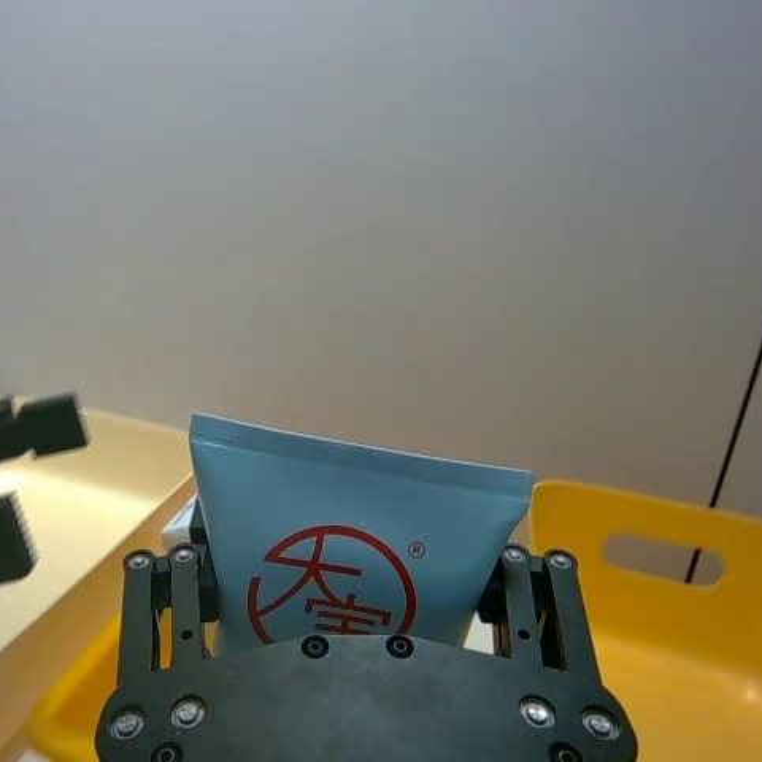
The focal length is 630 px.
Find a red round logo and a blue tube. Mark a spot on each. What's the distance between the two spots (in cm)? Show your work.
Red round logo: pixel (323, 594), depth ≈ 14.5 cm
Blue tube: pixel (346, 538), depth ≈ 14.3 cm
Difference across the image ≈ 1.5 cm
Depth difference = 14.5 - 14.3 = 0.2 cm
Straight-line distance = √(difference across the image² + depth difference²) = √(1.5² + 0.2²) = 1.5 cm
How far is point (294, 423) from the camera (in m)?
0.530
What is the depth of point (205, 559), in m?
0.149
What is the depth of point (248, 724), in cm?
10.7
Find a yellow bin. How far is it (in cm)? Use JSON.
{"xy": [707, 665], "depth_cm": 44.0}
